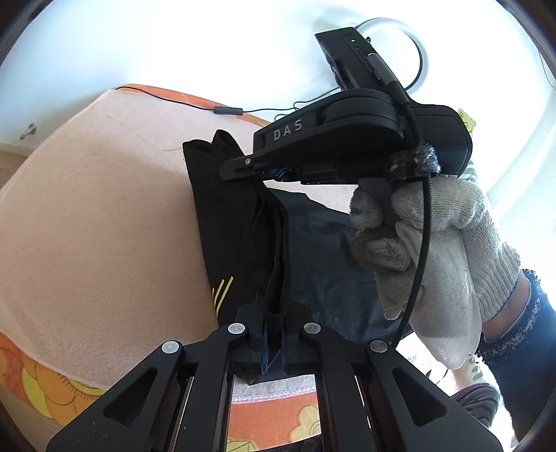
Give me the range from the camera to pixel (420, 81). Answer in inches.
=> Approximately 14.9 in
What's the camera depth reading for pixel (309, 300) in inches?
=> Approximately 9.1 in
How far does the camera sit from pixel (315, 79) in inches?
=> Approximately 18.6 in
Find the distance between pixel (227, 332) and the camera. Answer in inches.
=> Approximately 3.0 in
From pixel (309, 300), how far is pixel (227, 332) in inches?
=> Approximately 6.7 in
depth from camera for pixel (150, 327)
Answer in inches.
=> Approximately 5.5 in
Need the farther of pixel (232, 371) and pixel (294, 69) from the camera.
=> Pixel (294, 69)
What is the true 3D distance from pixel (150, 327) to pixel (294, 69) in inches?
=> Approximately 24.0 in
